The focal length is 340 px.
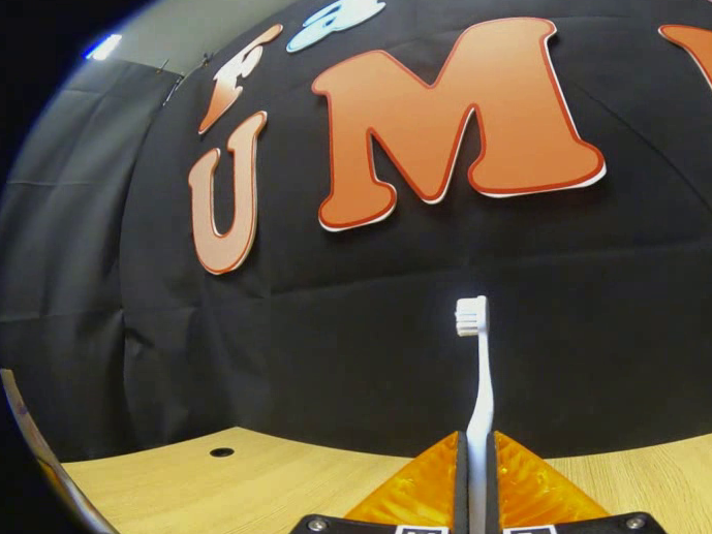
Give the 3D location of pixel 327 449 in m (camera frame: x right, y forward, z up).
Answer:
(-0.083, 0.544, -0.379)

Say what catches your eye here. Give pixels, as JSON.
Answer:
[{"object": "toothbrush", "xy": [484, 401]}]

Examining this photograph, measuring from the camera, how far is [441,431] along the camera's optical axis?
415mm

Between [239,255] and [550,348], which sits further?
[239,255]

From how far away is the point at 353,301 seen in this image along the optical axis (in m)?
0.473

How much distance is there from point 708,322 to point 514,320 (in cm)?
25.1

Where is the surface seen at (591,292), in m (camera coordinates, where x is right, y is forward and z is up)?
(0.257, 0.298, -0.029)

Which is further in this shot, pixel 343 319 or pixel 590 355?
pixel 343 319

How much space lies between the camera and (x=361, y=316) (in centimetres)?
47.0

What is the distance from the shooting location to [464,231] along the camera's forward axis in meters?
0.376

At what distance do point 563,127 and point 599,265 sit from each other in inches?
7.49

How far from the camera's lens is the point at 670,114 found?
0.218m

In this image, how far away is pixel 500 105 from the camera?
0.332m

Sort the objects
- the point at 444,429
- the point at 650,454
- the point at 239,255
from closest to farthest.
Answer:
the point at 650,454 → the point at 444,429 → the point at 239,255

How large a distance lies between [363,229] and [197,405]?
0.781 meters

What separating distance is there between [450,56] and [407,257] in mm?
327

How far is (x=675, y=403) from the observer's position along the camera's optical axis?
231mm

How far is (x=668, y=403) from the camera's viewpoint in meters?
0.237
